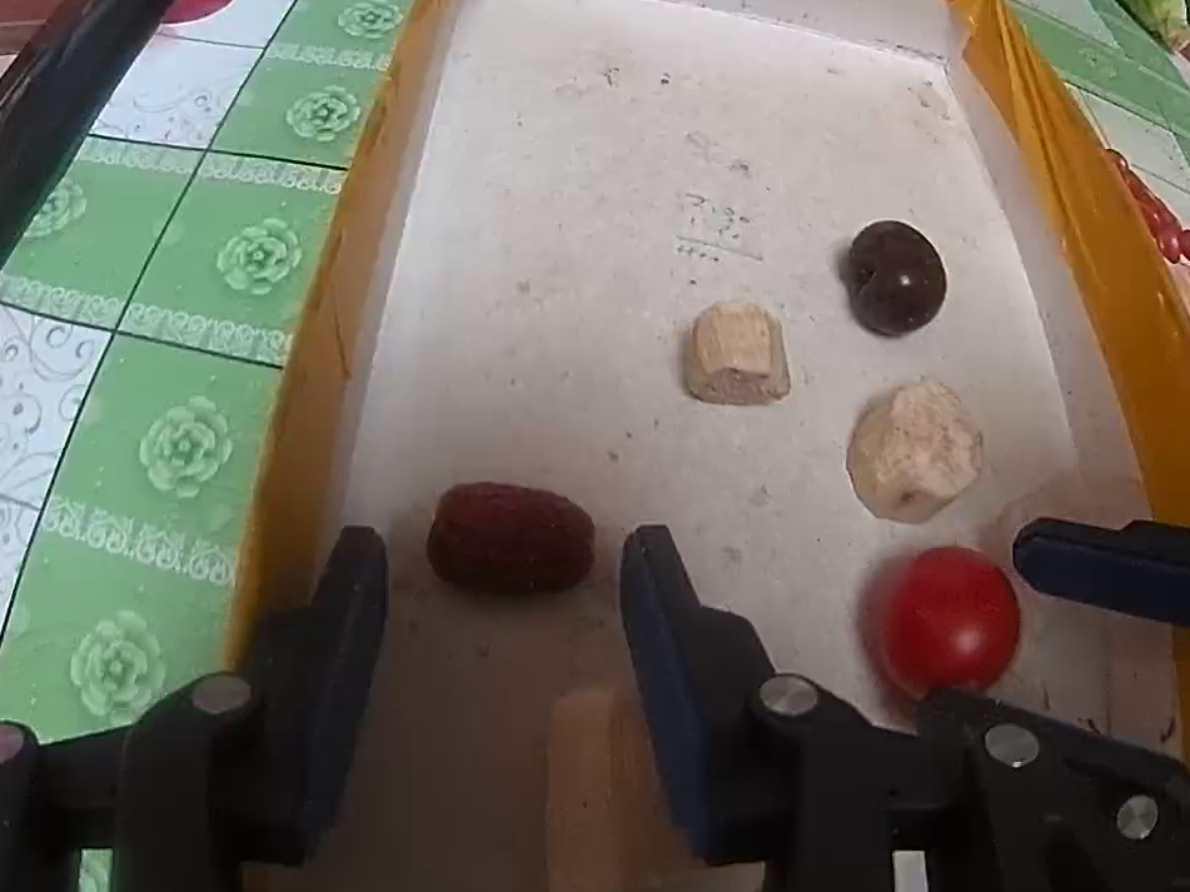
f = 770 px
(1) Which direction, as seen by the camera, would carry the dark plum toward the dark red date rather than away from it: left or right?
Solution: Left
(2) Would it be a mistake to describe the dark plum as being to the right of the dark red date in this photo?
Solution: No
